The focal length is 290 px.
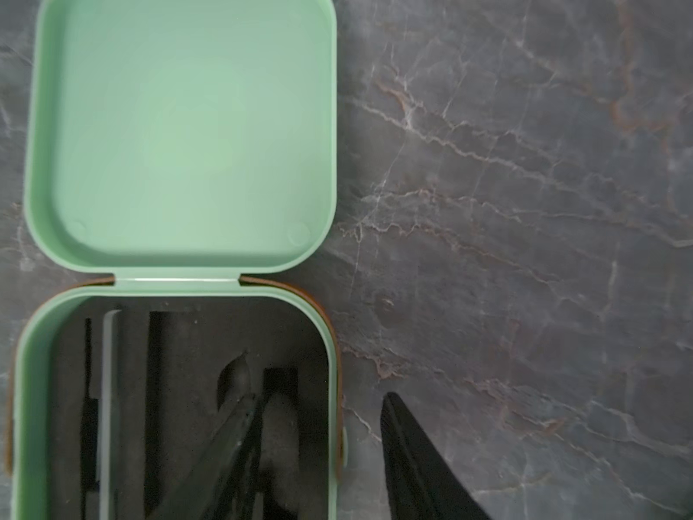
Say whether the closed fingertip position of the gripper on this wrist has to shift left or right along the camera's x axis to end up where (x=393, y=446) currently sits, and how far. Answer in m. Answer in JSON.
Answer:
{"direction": "right", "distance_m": 0.021}

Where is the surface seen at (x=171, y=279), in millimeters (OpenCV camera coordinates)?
(-65, 7, 102)

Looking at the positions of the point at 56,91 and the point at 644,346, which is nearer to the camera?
the point at 56,91

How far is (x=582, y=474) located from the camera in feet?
0.43

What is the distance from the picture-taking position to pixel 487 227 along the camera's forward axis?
0.13 meters

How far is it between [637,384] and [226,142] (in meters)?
0.19

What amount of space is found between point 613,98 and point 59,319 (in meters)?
0.24

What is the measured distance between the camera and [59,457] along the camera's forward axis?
0.319 ft

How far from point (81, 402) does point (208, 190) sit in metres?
0.09

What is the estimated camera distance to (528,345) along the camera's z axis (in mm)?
129

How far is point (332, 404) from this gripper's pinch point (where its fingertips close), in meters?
0.008

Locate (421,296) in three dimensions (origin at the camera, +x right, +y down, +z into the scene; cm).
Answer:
(3.0, 1.4, 12.5)

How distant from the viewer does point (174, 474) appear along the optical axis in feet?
0.34

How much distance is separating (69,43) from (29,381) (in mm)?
117

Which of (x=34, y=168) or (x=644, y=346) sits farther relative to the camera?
(x=644, y=346)

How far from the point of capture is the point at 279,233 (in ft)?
0.35

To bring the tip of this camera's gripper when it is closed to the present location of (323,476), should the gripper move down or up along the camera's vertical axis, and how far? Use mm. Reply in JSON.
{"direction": "down", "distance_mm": 22}

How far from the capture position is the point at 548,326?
130 millimetres

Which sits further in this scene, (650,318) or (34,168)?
(650,318)

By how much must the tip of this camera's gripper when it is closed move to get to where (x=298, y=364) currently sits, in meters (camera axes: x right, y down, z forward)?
(-0.010, -0.013, 0.009)

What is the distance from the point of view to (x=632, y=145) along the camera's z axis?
134 millimetres

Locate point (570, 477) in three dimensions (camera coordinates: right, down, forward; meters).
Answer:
(0.091, 0.083, 0.130)

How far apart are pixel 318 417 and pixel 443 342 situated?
0.06 m

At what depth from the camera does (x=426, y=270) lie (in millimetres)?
125

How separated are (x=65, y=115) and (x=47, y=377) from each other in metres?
0.09
